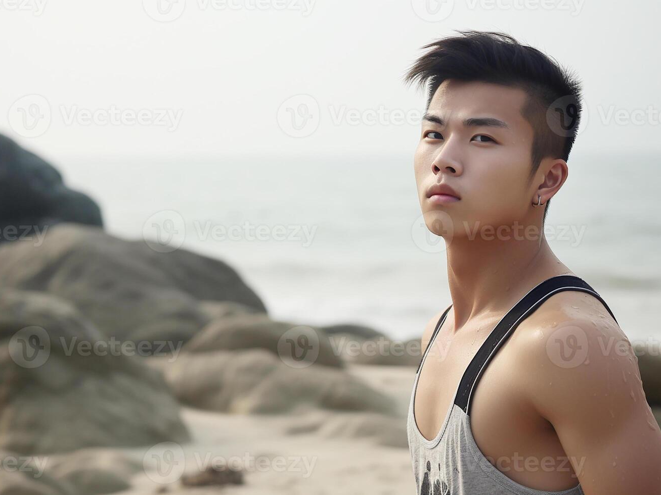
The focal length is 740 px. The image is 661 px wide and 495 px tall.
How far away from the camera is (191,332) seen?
837cm

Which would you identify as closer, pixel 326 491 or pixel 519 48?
pixel 519 48

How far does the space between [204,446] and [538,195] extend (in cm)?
448

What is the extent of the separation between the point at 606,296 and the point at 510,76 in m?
17.2

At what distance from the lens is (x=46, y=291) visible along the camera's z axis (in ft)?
28.0

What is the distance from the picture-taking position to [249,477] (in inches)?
192

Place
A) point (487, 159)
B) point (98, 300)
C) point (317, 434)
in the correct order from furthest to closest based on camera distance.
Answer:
point (98, 300) > point (317, 434) > point (487, 159)

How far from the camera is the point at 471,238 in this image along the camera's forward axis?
1842 millimetres

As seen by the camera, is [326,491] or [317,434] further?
[317,434]

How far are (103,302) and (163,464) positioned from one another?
3.85 meters

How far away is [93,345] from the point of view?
18.7ft

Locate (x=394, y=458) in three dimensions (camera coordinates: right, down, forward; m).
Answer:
(0.46, 1.51, 5.26)

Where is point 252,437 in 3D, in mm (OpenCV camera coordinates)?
(-613, 1500, 5830)

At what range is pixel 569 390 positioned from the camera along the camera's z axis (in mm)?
1458

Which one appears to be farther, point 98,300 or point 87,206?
point 87,206

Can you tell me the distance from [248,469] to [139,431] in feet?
3.31

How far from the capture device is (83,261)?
29.0ft

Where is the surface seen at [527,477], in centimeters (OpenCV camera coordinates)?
(42, 50, 160)

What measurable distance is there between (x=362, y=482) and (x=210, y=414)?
7.02ft

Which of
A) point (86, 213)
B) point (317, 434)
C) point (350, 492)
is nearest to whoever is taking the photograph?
point (350, 492)

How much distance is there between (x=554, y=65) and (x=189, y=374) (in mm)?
5730

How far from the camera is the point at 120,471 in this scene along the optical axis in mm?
4786

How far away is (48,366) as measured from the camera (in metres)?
5.42
